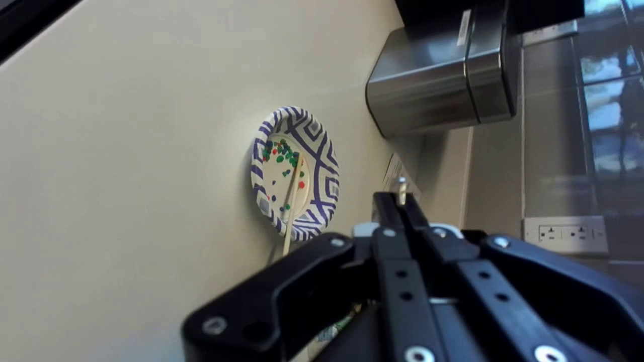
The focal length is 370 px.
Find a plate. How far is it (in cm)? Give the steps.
Pixel: (292, 136)
Edge pixels: (295, 106), (295, 241)
Size in the image = 241 - 106 = 135 px
Physical size: about 14.5 cm
Distance = focal length * physical size / size in the image = 370 * 14.5 / 135 = 39.7 cm
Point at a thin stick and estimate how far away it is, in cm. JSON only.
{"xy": [296, 172], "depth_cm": 43.9}
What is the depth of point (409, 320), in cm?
7.8
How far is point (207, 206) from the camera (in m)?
0.341
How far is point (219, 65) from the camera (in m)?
0.365
